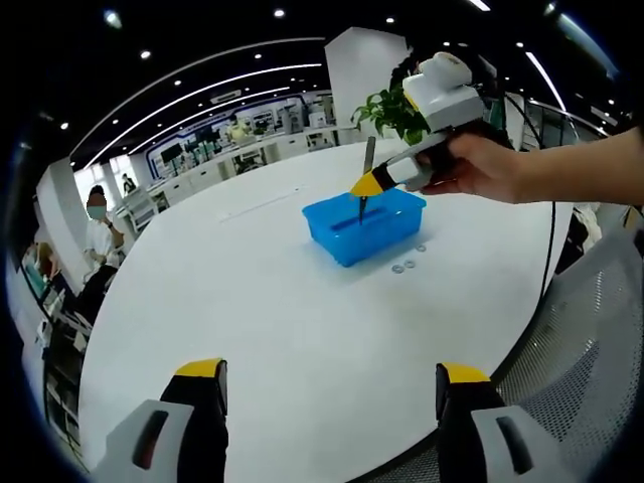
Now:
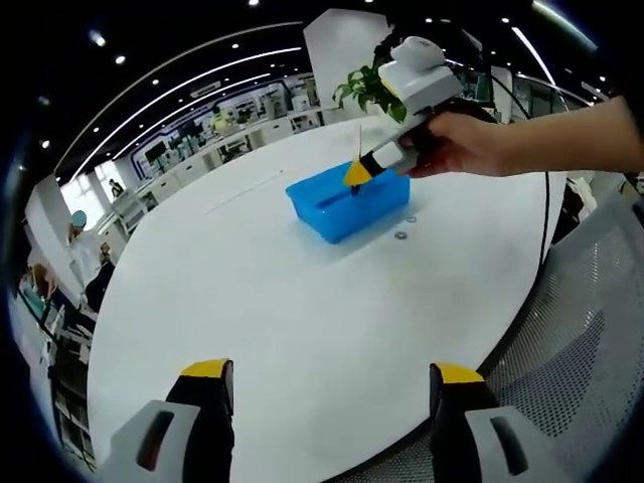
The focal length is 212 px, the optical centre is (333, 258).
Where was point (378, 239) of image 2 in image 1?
[389, 267]
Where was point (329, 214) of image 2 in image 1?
[343, 238]
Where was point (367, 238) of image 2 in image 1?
[378, 264]
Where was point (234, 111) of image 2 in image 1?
[252, 121]
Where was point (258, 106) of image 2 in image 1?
[275, 119]
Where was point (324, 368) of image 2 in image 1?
[330, 386]
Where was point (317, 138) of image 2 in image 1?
[332, 157]
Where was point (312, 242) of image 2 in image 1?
[324, 263]
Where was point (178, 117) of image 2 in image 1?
[196, 121]
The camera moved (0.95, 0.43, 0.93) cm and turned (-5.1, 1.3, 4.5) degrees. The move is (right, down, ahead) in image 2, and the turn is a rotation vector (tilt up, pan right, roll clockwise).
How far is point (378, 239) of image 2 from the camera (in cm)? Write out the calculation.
Same point in image 1: (389, 267)
Lens distortion: small
Without the rotation = (389, 267) rotated by (5.1, -1.3, -4.5) degrees = (384, 244)
Disparity in x = 384 - 378 = 6 px, too small to triangulate
Depth ≈ 26.8 cm
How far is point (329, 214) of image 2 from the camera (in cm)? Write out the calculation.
Same point in image 1: (343, 238)
Lens distortion: small
Without the rotation = (343, 238) rotated by (5.1, -1.3, -4.5) degrees = (336, 218)
Disparity in x = 336 - 329 = 7 px, too small to triangulate
Depth ≈ 24.4 cm
